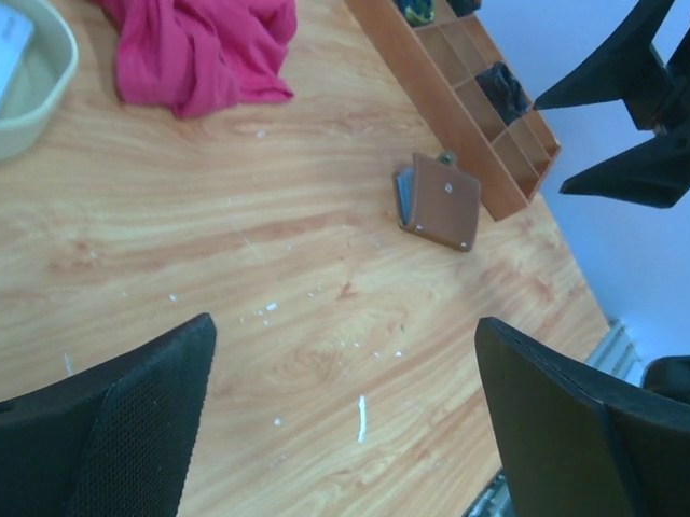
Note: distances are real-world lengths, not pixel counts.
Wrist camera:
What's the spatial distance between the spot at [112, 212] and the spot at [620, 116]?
I'd say 736mm.

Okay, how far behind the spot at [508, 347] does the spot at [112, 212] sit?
My estimate is 165mm.

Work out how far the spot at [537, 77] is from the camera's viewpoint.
Estimated at 777mm.

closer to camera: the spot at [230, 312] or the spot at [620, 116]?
the spot at [230, 312]

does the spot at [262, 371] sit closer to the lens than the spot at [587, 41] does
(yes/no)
yes

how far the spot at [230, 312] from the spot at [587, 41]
715mm

